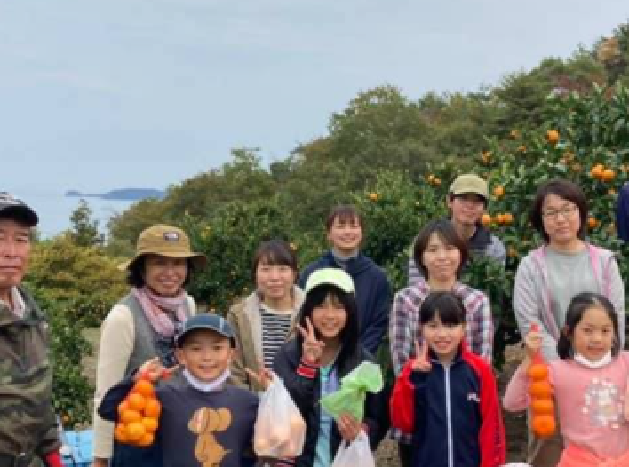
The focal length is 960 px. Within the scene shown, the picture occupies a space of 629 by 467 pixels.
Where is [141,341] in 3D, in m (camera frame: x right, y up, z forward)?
(-0.69, -0.44, 3.90)

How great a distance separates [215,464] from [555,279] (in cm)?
158

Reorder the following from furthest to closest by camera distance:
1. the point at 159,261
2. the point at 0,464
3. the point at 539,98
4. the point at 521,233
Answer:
the point at 539,98
the point at 521,233
the point at 159,261
the point at 0,464

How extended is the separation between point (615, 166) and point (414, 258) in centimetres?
187

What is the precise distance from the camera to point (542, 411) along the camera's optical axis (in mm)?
3485

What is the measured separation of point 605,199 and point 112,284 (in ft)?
31.2

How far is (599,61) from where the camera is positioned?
1221 inches

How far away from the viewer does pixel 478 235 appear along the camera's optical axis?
492 centimetres

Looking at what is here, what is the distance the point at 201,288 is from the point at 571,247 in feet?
18.9

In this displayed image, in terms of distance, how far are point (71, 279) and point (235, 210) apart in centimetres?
445

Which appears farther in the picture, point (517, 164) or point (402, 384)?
point (517, 164)

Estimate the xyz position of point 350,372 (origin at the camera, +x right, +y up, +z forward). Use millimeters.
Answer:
(143, -542, 3721)

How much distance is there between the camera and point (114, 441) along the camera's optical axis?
12.7ft

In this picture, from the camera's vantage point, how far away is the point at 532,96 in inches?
991

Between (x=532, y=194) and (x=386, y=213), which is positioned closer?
(x=532, y=194)

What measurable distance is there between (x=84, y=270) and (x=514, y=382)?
10849mm

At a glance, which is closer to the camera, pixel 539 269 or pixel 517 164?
pixel 539 269

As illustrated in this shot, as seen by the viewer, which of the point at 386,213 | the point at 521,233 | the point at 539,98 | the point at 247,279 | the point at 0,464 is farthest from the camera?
the point at 539,98

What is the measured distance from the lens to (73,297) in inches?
498

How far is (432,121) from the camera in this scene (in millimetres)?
30142

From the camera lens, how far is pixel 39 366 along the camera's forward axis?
3.49 metres

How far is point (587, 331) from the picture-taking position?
11.5ft

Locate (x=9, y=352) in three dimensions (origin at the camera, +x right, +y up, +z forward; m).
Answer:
(-1.04, -0.41, 3.39)
